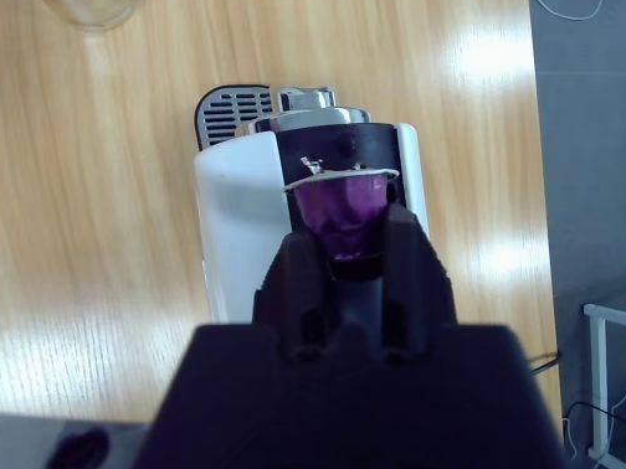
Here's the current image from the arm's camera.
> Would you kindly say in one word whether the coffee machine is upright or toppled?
Upright
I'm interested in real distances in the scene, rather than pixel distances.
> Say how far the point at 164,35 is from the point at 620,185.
Roughly 77.0 inches.
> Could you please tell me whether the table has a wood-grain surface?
Yes, it does.
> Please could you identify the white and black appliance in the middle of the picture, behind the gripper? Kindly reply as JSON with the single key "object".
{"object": "coffee machine"}
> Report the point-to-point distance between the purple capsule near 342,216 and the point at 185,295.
Roughly 9.9 inches.
